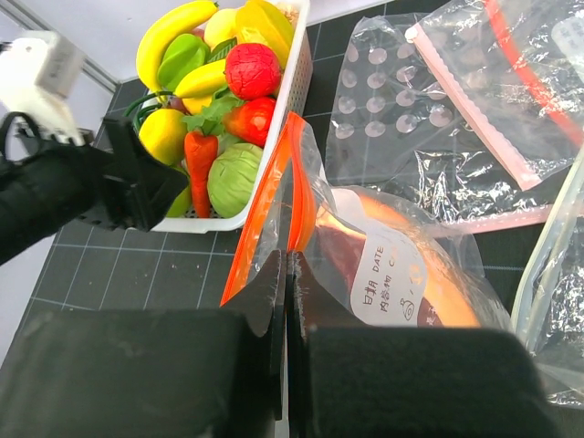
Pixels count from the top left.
<question>Suppose the image were accidentally flipped top-to-bottom. On which side of centre would the bag at pixel (504,57) then be, left or right?</question>
<answer>right</answer>
<question>From the camera's view, which side of the gripper is the strawberry at pixel (248,120) on, right or left?</question>
<answer>left</answer>
<question>From which side should air be blown at the bag at pixel (504,57) to move it away from the photo's middle, right or left?</question>
<answer>left</answer>
